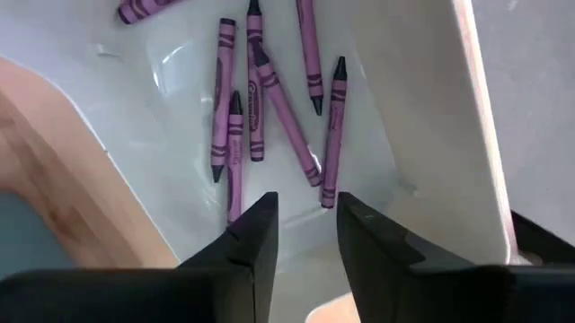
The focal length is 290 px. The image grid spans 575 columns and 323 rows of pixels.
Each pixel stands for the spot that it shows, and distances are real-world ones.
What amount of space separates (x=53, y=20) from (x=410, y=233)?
197 mm

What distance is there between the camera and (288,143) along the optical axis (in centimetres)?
18.0

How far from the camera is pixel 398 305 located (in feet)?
0.21

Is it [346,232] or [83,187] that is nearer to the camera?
[346,232]

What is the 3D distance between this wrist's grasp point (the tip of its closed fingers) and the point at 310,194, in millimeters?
82

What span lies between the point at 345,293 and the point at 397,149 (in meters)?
0.09

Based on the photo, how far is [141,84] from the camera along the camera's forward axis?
0.534 ft

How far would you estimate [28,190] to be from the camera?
0.576ft

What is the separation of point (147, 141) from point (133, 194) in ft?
0.12

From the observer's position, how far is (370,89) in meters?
0.17

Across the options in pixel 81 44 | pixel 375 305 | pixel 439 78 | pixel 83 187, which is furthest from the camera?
pixel 83 187

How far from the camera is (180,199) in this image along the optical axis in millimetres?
189

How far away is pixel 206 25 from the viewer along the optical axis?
0.16 metres

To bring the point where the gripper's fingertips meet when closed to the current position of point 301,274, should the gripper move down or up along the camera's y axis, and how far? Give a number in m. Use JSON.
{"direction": "down", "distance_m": 0.054}

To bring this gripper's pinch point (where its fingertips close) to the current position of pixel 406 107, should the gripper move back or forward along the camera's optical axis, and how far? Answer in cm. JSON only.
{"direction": "forward", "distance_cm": 4.0}

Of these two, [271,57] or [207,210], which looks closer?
[271,57]

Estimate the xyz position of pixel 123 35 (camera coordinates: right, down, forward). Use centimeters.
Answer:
(-8.6, -6.6, 15.3)

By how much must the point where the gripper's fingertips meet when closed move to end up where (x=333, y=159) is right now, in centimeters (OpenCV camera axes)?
(2.0, -1.9, 7.4)

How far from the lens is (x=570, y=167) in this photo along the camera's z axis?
250 mm

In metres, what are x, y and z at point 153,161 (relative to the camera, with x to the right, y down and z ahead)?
(-0.081, 0.001, 0.180)

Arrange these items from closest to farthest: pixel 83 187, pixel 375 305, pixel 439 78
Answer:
1. pixel 375 305
2. pixel 439 78
3. pixel 83 187

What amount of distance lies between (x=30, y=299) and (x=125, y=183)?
165 millimetres

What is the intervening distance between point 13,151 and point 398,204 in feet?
0.78

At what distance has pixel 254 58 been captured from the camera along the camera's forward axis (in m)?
0.16

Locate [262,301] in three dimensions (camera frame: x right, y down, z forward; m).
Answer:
(-0.005, 0.033, 0.068)

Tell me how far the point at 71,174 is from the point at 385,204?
7.88 inches

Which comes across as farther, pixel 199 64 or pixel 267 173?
pixel 267 173
